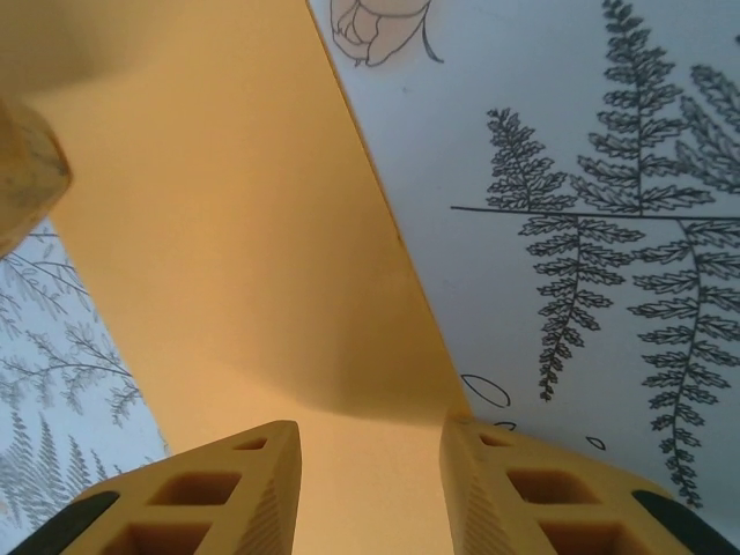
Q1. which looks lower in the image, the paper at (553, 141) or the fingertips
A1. the fingertips

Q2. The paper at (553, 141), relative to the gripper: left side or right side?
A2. right

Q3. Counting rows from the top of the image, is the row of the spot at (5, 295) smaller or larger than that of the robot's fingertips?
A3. smaller

